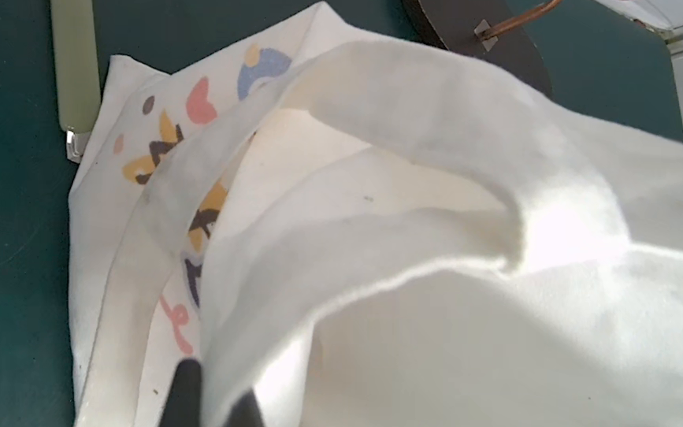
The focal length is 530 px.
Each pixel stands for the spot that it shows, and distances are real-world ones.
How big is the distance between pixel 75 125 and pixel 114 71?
4.4 cm

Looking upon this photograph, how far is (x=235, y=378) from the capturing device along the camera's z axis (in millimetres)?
89

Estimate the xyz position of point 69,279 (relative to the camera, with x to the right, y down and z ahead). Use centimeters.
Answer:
(-14.8, 3.6, 27.6)

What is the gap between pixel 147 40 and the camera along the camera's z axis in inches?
13.46

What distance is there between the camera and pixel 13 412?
0.919ft

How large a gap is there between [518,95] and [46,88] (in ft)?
0.945

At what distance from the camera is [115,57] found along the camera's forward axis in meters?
0.324

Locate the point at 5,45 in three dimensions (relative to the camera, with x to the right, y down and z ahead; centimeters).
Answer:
(-20.8, -9.4, 28.1)

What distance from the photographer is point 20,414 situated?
282 mm

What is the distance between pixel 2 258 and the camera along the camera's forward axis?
278 mm

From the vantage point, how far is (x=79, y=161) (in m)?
0.306

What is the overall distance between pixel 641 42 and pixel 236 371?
0.830 meters

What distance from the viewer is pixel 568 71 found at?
0.660m

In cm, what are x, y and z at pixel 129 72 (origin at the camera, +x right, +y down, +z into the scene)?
(-14.1, -8.6, 32.5)

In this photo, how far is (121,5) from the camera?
0.331 metres

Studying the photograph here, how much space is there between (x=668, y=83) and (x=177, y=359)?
32.93 inches
